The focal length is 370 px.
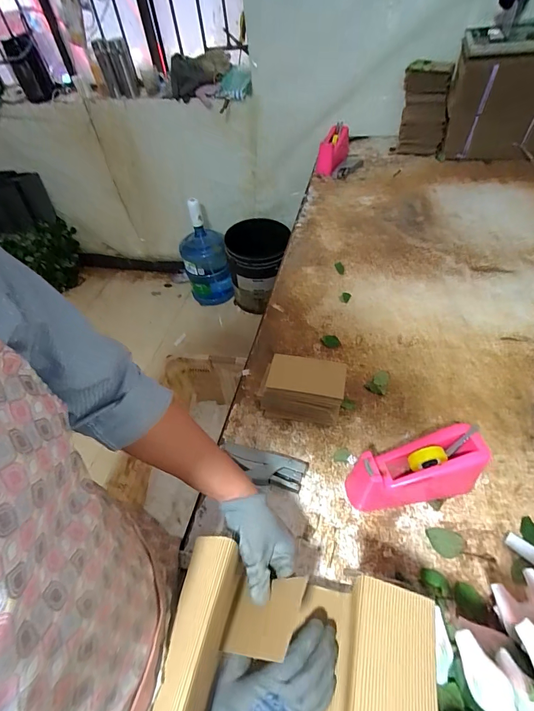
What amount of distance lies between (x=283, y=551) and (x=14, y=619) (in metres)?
0.321

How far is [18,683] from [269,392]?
0.495 metres

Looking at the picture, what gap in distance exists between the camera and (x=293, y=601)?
42.9 centimetres

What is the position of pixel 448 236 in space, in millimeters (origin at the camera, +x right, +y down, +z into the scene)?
(499, -327, 1007)

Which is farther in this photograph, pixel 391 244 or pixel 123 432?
pixel 391 244

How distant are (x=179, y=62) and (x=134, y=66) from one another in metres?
0.257

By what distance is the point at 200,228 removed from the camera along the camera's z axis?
1.761 m

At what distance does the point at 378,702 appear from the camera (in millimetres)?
337

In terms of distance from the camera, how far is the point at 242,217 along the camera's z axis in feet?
5.884

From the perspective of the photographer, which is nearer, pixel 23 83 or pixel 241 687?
pixel 241 687

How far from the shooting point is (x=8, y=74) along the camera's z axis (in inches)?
63.98

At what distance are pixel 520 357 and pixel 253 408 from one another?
1.831ft

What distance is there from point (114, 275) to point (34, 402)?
7.187 feet

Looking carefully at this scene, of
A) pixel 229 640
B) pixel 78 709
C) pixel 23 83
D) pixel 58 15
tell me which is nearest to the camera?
pixel 78 709

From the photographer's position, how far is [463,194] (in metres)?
1.148

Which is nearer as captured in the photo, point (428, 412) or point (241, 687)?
point (241, 687)

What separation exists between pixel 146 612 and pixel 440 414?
569 mm

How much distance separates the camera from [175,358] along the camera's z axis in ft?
4.678

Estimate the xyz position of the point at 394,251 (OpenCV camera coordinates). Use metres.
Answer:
(0.350, -0.284, 1.002)

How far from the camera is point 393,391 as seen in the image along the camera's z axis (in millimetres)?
722

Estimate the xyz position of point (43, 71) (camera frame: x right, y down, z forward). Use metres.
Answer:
(-0.969, -1.233, 1.587)

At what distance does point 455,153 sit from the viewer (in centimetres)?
127.5

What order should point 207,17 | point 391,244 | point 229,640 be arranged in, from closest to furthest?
point 229,640, point 391,244, point 207,17
